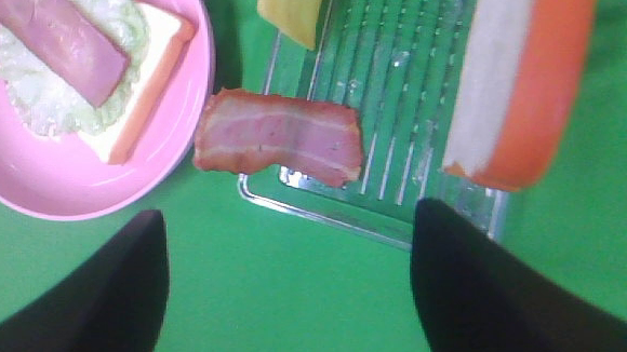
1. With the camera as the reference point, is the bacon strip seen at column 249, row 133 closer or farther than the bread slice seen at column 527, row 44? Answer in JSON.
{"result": "farther"}
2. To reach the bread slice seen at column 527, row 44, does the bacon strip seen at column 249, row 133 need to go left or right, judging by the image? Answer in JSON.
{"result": "right"}
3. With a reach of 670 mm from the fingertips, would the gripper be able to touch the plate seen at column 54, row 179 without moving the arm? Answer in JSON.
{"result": true}
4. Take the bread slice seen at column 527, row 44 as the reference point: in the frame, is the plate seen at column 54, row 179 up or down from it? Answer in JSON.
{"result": "down"}
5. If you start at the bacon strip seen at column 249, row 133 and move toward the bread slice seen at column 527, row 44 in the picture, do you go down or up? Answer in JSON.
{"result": "up"}
